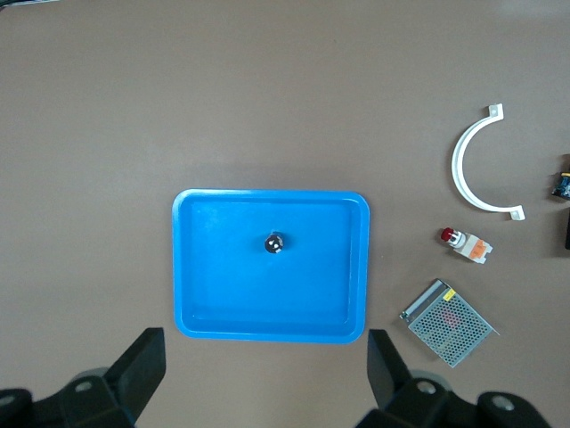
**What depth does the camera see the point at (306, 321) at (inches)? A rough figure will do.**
about 24 inches

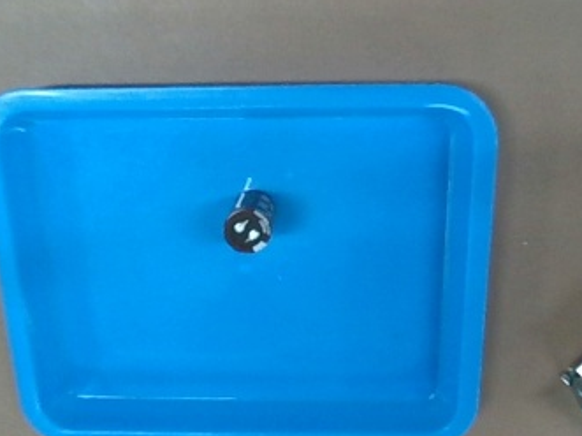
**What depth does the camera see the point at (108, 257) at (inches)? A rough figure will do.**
about 19 inches

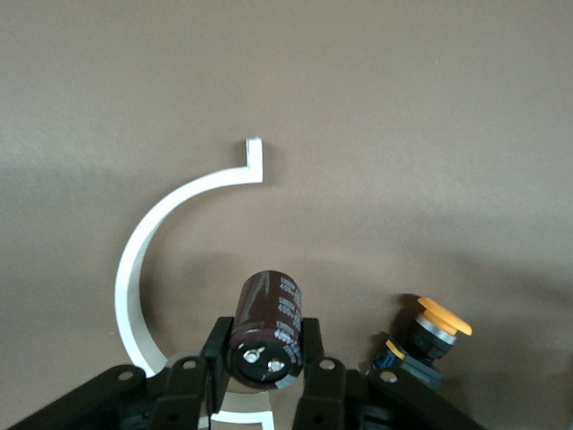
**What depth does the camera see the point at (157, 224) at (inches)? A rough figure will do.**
about 8 inches

